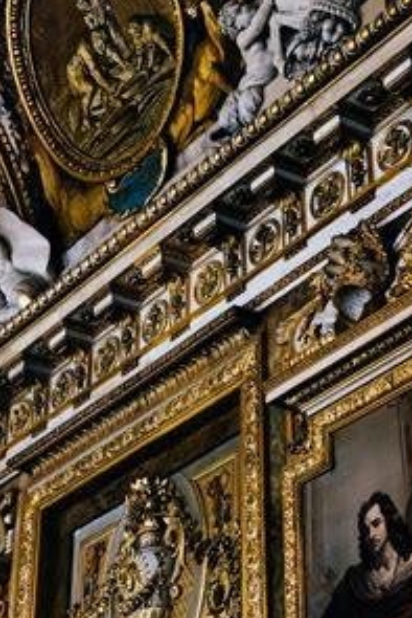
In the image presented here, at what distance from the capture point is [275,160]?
808cm

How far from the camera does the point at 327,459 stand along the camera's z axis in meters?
7.27

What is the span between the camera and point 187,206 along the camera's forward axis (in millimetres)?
8808

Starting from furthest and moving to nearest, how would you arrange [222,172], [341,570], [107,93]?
1. [107,93]
2. [222,172]
3. [341,570]

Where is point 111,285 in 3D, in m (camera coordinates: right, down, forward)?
(-0.58, -0.14, 9.23)

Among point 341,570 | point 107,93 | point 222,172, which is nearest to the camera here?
point 341,570

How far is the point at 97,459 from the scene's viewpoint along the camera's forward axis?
30.0ft

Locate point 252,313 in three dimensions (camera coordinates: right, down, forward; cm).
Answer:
(25, 2, 818)

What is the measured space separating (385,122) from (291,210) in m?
0.83

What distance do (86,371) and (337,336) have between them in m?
2.74

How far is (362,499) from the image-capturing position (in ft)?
22.9

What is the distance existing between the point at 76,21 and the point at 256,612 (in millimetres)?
4899

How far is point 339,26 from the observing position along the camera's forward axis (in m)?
8.09

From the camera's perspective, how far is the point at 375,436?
7.05 m

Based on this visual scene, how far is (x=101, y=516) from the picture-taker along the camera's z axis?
909cm

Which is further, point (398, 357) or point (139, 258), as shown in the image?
point (139, 258)

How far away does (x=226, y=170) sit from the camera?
338 inches

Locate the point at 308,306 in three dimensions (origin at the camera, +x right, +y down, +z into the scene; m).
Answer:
(0.53, -0.01, 7.80)

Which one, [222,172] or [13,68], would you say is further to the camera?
[13,68]

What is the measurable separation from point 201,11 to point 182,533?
11.1ft

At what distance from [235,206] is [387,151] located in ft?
3.76

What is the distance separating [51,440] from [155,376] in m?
1.14
